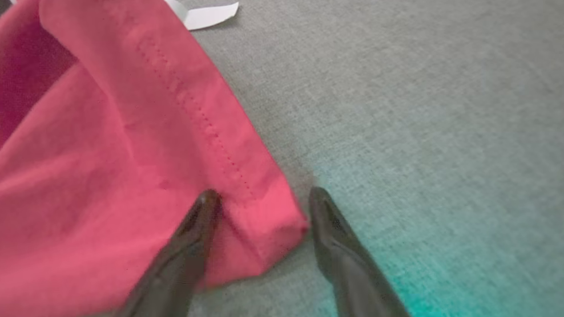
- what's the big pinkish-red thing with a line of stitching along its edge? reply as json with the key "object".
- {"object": "cloth"}
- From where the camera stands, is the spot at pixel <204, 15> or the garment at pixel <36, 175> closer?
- The garment
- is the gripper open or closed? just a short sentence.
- it's partly open, with a gap between the two fingers.
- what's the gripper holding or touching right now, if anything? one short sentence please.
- its fingertips are at the corner of the pinkish-red fabric.
